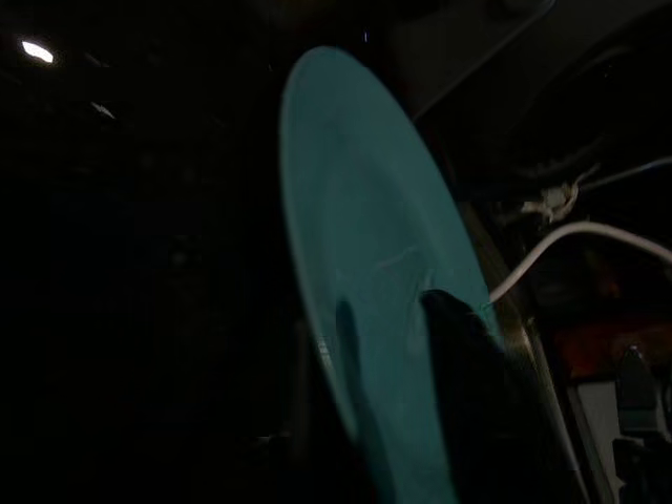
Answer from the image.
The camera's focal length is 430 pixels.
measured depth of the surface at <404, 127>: 22 cm
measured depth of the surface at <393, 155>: 21 cm
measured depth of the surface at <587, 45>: 25 cm
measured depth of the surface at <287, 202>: 9 cm
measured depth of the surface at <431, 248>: 23 cm
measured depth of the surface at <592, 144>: 35 cm
